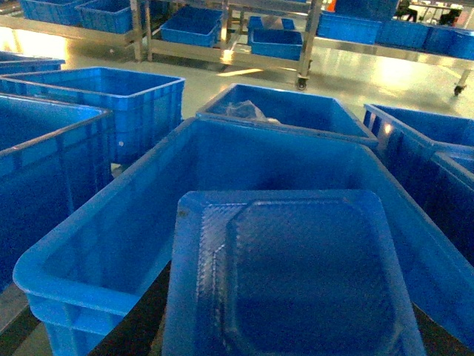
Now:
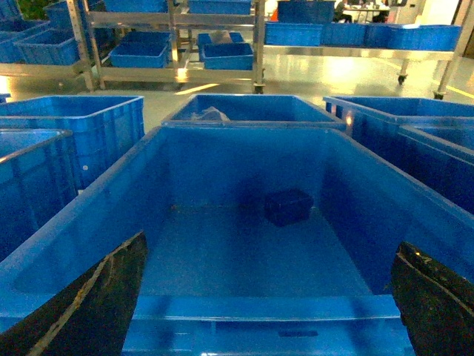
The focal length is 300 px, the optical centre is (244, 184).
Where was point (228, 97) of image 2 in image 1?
[267, 91]
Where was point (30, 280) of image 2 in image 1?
[57, 262]
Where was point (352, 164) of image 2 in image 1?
[374, 187]
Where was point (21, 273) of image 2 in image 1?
[50, 256]
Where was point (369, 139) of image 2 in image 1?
[402, 157]
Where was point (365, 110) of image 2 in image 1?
[403, 127]
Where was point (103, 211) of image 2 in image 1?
[127, 201]
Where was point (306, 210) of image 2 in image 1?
hidden
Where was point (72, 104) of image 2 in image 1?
[118, 78]
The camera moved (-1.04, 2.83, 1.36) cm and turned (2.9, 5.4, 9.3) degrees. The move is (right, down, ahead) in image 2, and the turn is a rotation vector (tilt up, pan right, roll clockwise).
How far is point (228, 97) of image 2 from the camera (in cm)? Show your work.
Match in image 1: (267, 91)
Lens distortion: small
Corrected for the turn = (267, 91) rotated by (-2.9, -5.4, -9.3) degrees = (225, 107)
Shift in y = 107 − 97 = 10 px
Pixels from centre = 107 − 184 = -77 px
Depth = (focal length × move down − pixels from centre × move ahead) ÷ shift = (300 × 2.83 − (-77) × 1.36) ÷ 10 = (849 − (-104.72)) ÷ 10 = 953.72 ÷ 10 = 95.4 cm
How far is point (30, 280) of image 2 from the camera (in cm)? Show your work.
Match in image 1: (57, 262)
Lens distortion: small
Corrected for the turn = (57, 262) rotated by (-2.9, -5.4, -9.3) degrees = (30, 318)
Shift in y = 318 − 280 = 38 px
Pixels from centre = 318 − 184 = 134 px
Depth = (focal length × move down − pixels from centre × move ahead) ÷ shift = (300 × 2.83 − 134 × 1.36) ÷ 38 = (849 − 182.24) ÷ 38 = 666.76 ÷ 38 = 17.5 cm
